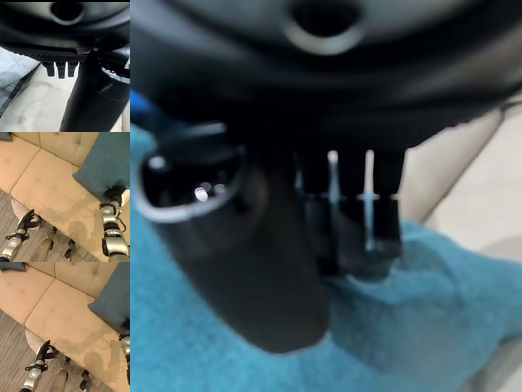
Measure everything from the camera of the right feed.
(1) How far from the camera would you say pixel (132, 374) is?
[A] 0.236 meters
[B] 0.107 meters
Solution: B
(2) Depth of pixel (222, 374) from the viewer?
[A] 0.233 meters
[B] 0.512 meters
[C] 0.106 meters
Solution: C
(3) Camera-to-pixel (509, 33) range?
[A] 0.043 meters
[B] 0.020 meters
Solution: A
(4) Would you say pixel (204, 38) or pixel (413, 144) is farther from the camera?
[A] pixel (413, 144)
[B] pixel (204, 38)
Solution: A
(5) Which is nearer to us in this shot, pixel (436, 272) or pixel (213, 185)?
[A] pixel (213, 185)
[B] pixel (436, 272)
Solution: A
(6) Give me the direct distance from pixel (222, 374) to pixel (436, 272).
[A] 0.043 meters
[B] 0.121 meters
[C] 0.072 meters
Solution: B
